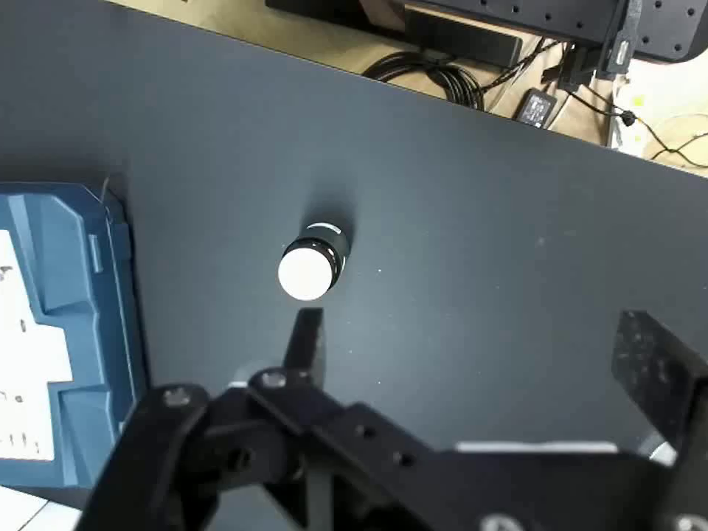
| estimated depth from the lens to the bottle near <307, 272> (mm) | 538 |
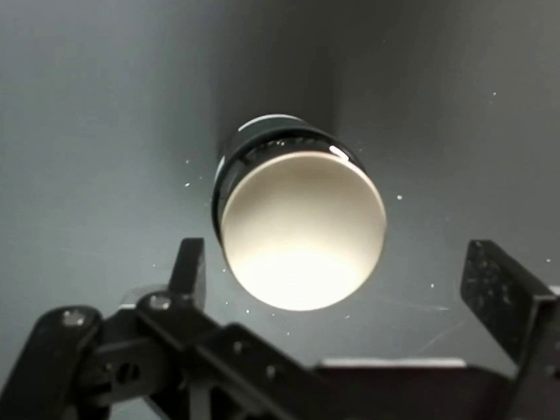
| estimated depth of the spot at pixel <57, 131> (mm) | 251 |
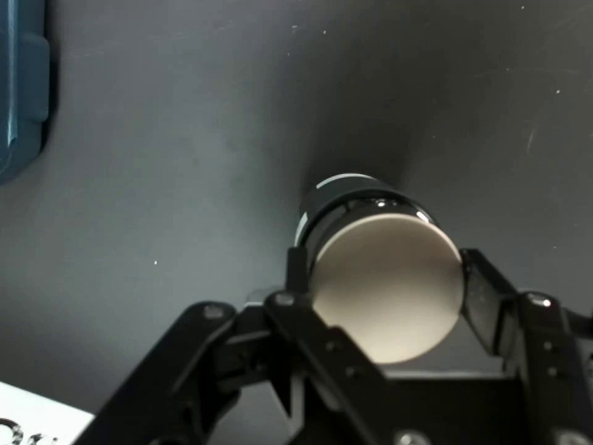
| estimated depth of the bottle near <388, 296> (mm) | 159 |
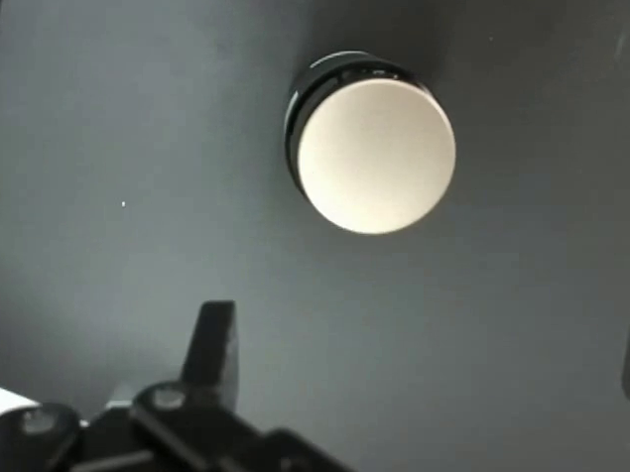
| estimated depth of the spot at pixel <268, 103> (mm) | 359 |
